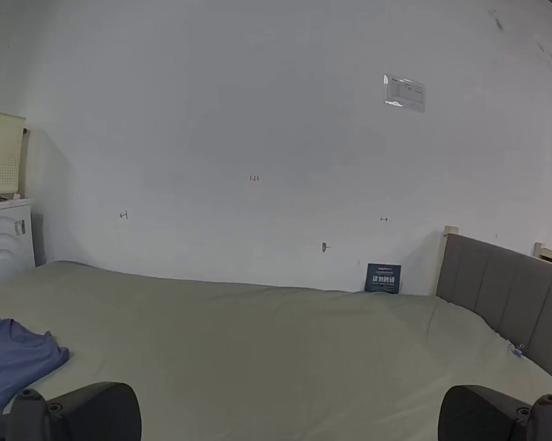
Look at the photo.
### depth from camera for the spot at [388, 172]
It's about 116.2cm away.

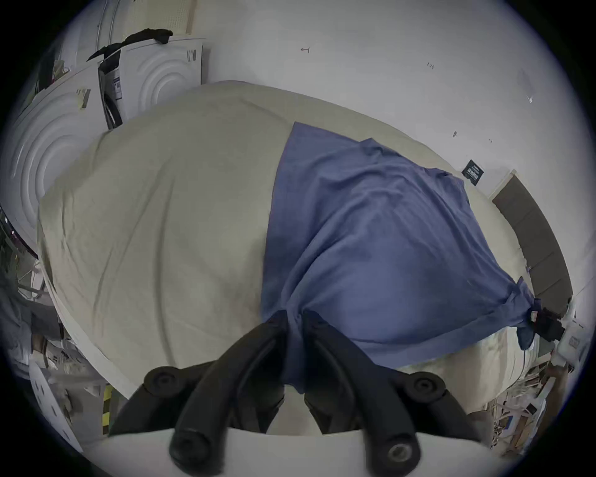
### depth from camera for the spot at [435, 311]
It's about 18.2cm away.

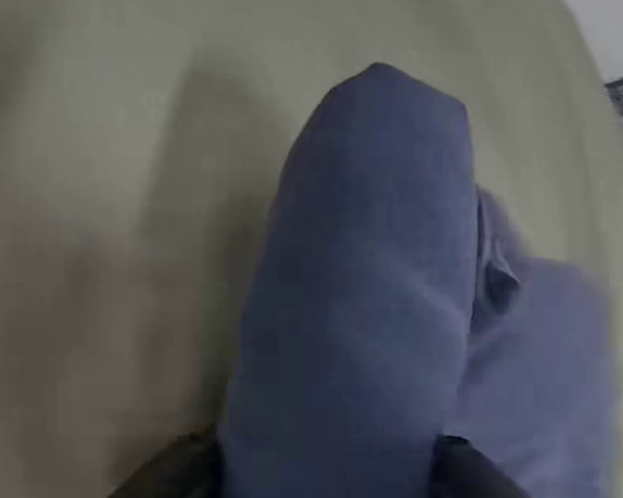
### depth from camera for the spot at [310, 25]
It's about 16.7cm away.

